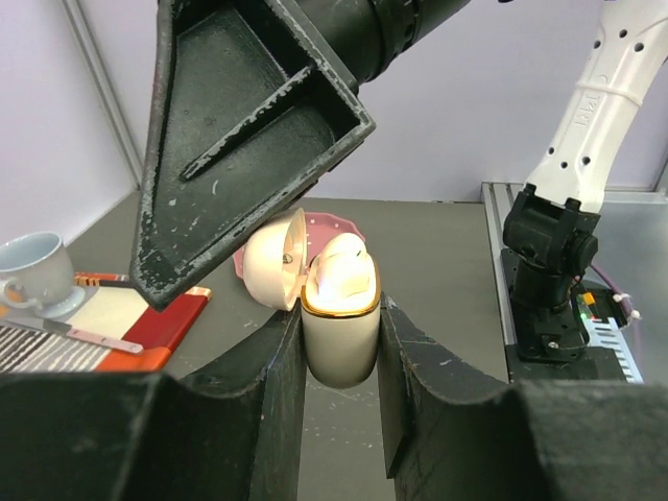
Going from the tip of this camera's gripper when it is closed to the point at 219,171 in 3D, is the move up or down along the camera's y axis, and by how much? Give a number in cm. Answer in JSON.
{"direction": "up", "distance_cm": 4.2}

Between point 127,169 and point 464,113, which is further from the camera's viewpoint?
point 127,169

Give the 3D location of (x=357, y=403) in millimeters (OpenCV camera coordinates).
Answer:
(19, 157, 420)

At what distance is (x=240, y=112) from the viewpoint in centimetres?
11.8

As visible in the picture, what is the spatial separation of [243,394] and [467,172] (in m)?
0.757

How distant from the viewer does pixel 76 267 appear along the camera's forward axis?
0.651 metres

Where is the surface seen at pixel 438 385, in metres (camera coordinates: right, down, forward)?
(0.017, 0.024, 0.071)

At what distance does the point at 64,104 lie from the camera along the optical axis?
71.5 centimetres

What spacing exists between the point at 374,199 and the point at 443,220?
138 millimetres

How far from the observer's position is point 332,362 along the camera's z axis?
0.365 ft

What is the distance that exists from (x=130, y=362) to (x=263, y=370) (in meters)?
0.471

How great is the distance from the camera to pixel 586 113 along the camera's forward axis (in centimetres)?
38.6

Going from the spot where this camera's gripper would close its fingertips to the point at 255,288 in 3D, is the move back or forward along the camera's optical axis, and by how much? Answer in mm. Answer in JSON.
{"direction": "back", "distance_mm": 38}

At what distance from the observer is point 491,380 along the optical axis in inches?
2.97

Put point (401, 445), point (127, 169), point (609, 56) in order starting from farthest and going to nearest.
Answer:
point (127, 169) → point (609, 56) → point (401, 445)

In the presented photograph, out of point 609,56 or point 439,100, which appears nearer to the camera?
point 609,56

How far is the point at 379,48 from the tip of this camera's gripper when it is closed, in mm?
111

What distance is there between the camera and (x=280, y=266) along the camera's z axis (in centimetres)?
10.7

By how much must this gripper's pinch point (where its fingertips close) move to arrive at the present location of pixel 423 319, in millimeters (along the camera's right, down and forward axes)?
(103, 66, 356)

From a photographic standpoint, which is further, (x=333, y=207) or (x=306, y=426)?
(x=333, y=207)

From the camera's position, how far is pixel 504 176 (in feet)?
2.462

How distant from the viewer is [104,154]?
811 millimetres

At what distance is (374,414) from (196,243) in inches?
13.62

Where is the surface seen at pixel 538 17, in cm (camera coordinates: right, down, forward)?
(29.4, -34.6, 59.5)

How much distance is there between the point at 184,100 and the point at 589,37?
0.698 metres

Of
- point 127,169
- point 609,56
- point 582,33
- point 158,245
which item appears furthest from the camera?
point 127,169

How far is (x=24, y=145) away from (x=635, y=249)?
95.3cm
